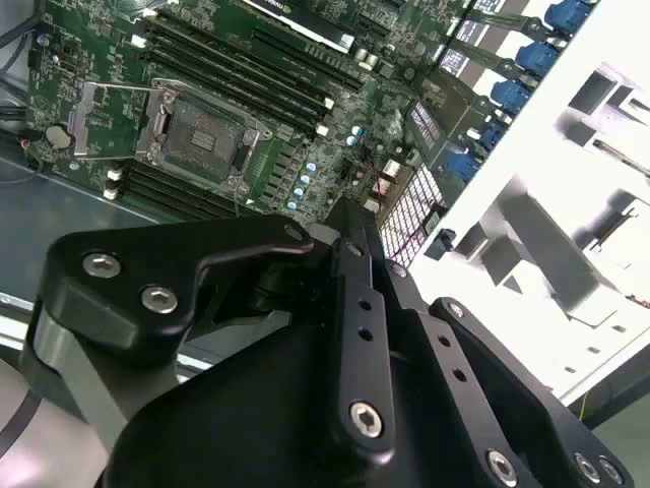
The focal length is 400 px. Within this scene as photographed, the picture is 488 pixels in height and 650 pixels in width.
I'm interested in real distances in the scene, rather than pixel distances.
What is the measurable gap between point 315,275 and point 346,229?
29 millimetres

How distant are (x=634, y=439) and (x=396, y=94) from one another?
2.13 m

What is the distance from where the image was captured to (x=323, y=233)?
13.3cm

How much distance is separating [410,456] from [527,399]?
0.131 feet

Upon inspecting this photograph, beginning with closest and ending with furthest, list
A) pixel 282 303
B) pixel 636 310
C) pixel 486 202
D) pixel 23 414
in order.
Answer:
1. pixel 282 303
2. pixel 486 202
3. pixel 23 414
4. pixel 636 310

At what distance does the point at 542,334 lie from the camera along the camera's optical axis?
0.47 m

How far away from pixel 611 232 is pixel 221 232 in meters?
0.41

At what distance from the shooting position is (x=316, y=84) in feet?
1.03

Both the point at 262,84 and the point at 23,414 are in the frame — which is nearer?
the point at 262,84

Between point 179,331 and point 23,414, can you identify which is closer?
point 179,331

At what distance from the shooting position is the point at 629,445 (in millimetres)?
1727

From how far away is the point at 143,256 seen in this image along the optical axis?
0.08m

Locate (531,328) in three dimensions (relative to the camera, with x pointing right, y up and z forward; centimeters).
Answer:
(24.4, -10.2, 46.7)

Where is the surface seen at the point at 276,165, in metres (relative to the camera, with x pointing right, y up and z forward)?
(-0.041, 0.067, 0.350)

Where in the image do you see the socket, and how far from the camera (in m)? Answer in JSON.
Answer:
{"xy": [204, 126], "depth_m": 0.334}

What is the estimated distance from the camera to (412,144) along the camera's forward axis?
326 mm

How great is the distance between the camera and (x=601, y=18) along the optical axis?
0.509 feet

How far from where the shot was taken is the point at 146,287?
0.07m
